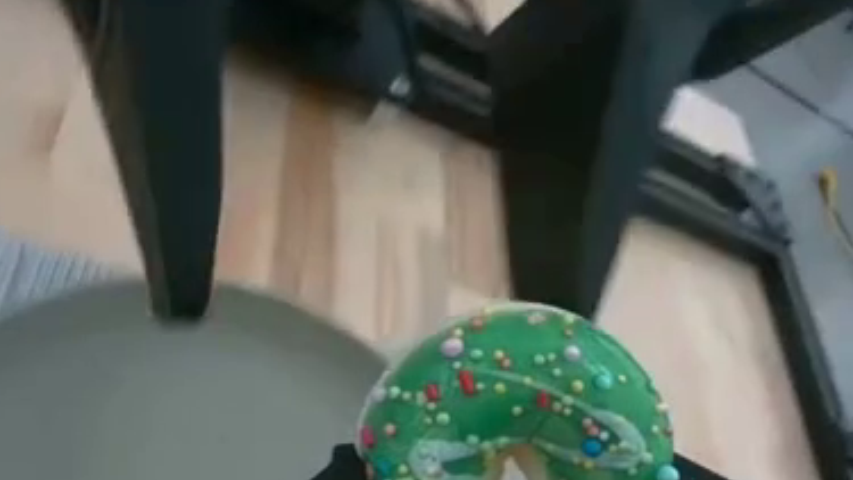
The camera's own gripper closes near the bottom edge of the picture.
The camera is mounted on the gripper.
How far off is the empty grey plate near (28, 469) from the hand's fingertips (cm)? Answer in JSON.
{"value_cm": 17}
